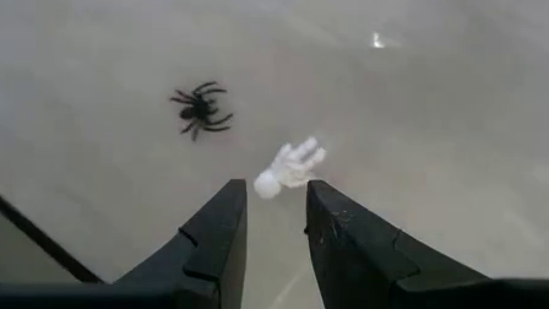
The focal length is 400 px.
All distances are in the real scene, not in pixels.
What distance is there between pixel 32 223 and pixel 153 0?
186 millimetres

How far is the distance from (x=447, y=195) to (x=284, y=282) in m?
0.089

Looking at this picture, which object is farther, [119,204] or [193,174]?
[119,204]

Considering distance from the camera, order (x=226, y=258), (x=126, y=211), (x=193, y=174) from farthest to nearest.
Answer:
1. (x=126, y=211)
2. (x=193, y=174)
3. (x=226, y=258)

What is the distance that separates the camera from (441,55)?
0.146m

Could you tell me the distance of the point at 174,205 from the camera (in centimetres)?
21.4

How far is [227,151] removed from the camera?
19.2 centimetres

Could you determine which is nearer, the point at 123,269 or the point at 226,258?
the point at 226,258

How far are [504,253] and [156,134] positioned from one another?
16.4 cm

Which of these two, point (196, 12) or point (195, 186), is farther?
point (195, 186)

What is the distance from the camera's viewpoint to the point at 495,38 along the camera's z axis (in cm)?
13.9

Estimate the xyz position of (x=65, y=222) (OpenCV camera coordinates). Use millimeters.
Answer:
(-137, 45, 254)

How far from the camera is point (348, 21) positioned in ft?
0.505

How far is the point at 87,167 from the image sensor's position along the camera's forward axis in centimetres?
23.0

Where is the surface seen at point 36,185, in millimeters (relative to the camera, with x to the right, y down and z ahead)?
(-158, 21, 254)

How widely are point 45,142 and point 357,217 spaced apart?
222 millimetres

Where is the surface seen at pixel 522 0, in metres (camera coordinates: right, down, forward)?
(0.081, -0.051, 0.133)

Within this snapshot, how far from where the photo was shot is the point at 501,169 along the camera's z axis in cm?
15.1

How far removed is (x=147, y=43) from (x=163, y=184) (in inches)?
2.92

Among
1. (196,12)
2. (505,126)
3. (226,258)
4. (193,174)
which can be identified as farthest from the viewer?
(193,174)

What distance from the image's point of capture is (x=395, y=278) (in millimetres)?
63

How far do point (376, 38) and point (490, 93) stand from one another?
0.045m

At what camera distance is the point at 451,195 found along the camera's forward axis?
16.0 centimetres
